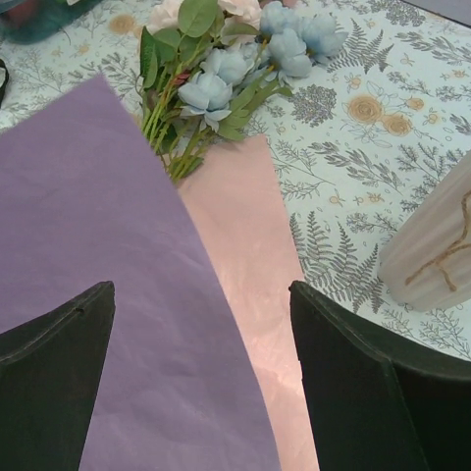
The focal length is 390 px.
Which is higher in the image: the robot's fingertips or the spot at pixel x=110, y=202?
The spot at pixel x=110, y=202 is higher in the image.

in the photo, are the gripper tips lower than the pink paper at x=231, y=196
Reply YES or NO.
YES.

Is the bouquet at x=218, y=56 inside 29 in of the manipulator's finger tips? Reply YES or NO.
YES

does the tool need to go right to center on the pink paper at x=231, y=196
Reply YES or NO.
YES

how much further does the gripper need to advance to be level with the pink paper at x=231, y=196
About 228 mm, forward only.

